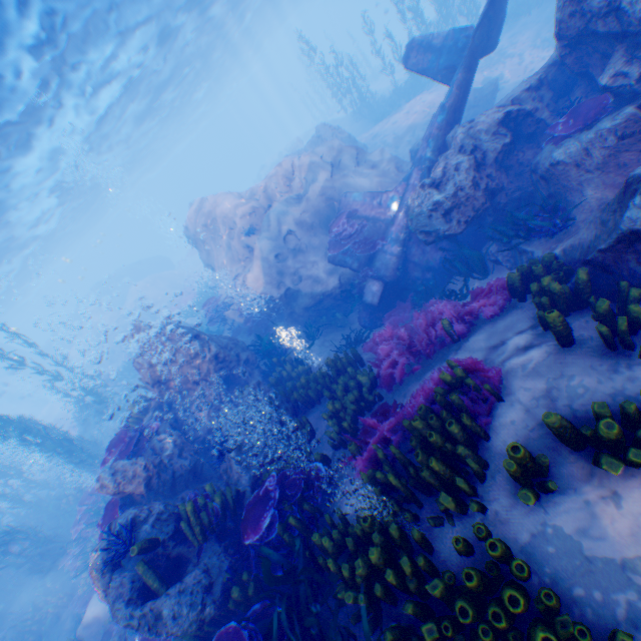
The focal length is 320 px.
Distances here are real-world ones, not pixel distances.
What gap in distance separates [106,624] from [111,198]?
49418 millimetres

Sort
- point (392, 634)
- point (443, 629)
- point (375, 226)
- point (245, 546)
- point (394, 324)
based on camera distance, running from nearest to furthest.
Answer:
point (443, 629), point (392, 634), point (245, 546), point (394, 324), point (375, 226)

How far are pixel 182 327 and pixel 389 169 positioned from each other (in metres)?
9.50

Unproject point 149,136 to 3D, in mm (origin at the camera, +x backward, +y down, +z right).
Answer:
(-35156, -20160, -18732)

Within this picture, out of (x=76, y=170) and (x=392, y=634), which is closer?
(x=392, y=634)

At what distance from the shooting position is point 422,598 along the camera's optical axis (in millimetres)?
3455

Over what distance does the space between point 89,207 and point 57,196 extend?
14264mm

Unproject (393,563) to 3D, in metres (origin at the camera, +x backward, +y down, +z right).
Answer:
(-3.59, 2.72, 0.81)

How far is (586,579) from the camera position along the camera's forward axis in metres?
2.94

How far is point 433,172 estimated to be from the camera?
8.38m

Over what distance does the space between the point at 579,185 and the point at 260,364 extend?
10580 millimetres

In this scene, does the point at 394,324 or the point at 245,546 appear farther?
the point at 394,324

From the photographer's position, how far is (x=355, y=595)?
137 inches

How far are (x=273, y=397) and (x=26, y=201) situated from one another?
25.0m

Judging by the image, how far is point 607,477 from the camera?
10.7ft

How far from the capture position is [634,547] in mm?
2896

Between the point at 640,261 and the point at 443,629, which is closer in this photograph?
the point at 443,629

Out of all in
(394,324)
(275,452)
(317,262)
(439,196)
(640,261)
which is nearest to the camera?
(640,261)

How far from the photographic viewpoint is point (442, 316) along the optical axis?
6.73 m

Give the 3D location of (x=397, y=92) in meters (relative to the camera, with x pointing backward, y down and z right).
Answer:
(-24.98, -17.76, 5.97)

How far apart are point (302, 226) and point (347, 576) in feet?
37.2

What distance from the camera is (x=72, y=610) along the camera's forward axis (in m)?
12.1

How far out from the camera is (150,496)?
7.00 meters
